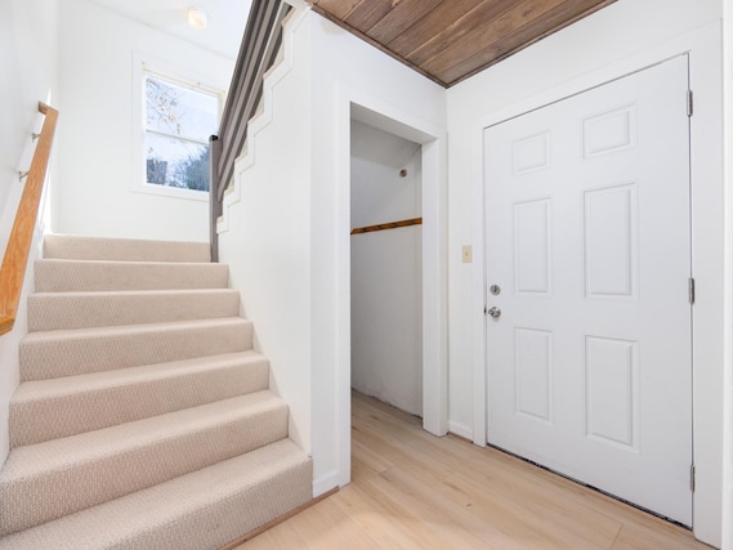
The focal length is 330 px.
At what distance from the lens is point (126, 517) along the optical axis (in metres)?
1.11

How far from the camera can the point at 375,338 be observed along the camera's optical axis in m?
2.92

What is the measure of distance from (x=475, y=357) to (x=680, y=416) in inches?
36.2

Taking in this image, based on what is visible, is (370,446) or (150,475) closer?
(150,475)

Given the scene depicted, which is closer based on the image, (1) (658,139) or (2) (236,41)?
(1) (658,139)

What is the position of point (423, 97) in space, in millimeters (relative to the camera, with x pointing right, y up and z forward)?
(356, 1140, 2112)

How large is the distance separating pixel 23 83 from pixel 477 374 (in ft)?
9.32

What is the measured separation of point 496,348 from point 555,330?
14.0 inches

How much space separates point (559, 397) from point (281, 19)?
2.58 metres

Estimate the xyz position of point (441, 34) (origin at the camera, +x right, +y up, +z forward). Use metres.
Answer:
(0.39, 1.29, 1.76)

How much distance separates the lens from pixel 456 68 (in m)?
2.09

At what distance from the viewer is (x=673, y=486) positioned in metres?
1.47

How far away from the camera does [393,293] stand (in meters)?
2.76

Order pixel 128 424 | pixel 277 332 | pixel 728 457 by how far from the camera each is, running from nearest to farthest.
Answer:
pixel 728 457 < pixel 128 424 < pixel 277 332

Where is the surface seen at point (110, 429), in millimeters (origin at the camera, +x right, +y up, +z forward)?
(-1107, -666, 1339)

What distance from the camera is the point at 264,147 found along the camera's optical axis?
6.45 ft

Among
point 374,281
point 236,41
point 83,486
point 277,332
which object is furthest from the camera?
point 236,41

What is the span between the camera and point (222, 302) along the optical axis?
2.17m

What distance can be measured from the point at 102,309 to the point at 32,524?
100cm

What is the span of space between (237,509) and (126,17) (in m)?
4.36

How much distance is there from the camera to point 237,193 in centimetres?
231

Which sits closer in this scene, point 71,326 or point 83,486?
point 83,486

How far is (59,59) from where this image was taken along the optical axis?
9.03 ft
